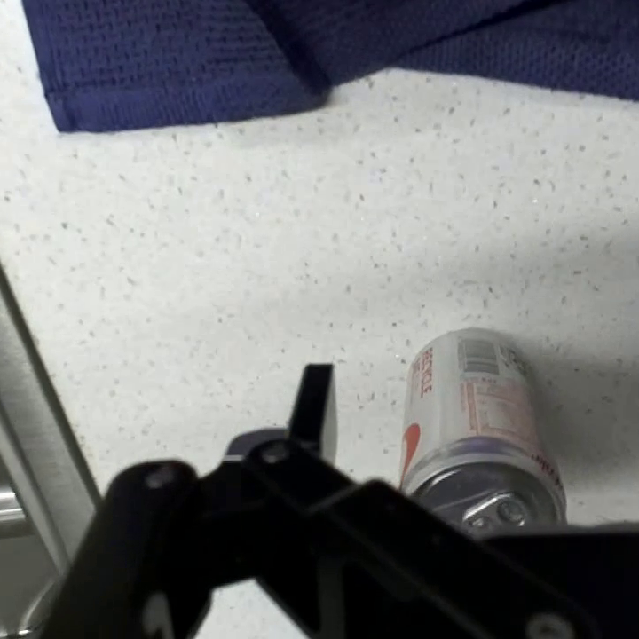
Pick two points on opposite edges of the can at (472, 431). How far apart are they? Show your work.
Physical span ≈ 5.0 cm
Edge pixels: (402, 439), (537, 424)
Apparent span = √((537 − 402)² + (439 − 424)²) = 136 px
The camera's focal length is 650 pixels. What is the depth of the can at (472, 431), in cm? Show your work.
Distance from the camera = focal length × physical span ÷ apparent span = 650 × 5.0 ÷ 136 = 23.9 cm
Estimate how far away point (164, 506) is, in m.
0.101
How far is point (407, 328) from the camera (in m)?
0.301
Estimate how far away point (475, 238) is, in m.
0.283
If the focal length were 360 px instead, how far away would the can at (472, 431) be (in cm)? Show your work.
Distance from the camera = focal length × physical span ÷ apparent span = 360 × 5.0 ÷ 136 = 13.2 cm
